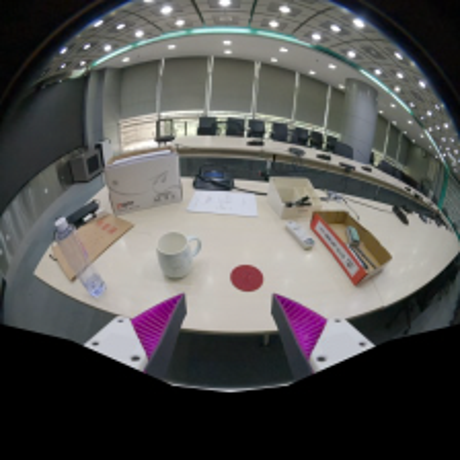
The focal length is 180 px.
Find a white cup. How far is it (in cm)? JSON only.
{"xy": [175, 255], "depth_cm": 39.6}
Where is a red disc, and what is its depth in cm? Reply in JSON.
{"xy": [247, 278], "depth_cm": 47.3}
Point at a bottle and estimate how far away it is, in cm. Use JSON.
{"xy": [89, 278], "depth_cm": 32.0}
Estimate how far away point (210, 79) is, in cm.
367.3
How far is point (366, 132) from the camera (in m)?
2.88
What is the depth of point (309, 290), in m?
0.45
